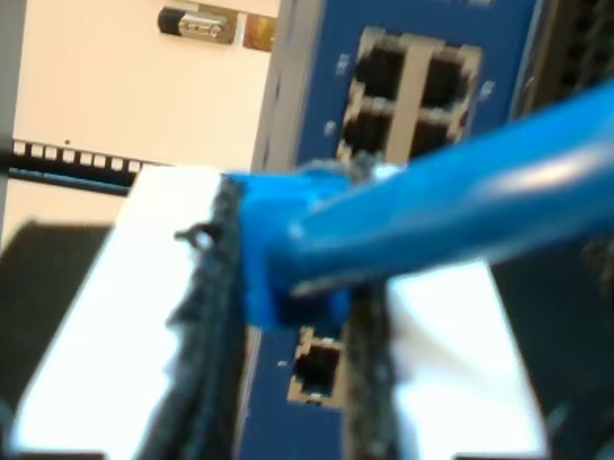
The spot at [244, 8] lies at roughly 3.5 m from the camera.
In the real scene, the spot at [113, 60] and the spot at [244, 8] are separated by 0.5 m, point to point.
The camera sees the spot at [113, 60] at a depth of 3.4 m.
The photo places the spot at [157, 94] at a depth of 3.5 m.
The spot at [157, 230] has a depth from the camera of 0.1 m.
Weighing the spot at [124, 5] against the spot at [343, 83] for camera distance, the nearer is the spot at [343, 83].
The distance of the spot at [157, 94] from the spot at [157, 230] is about 3.4 m.
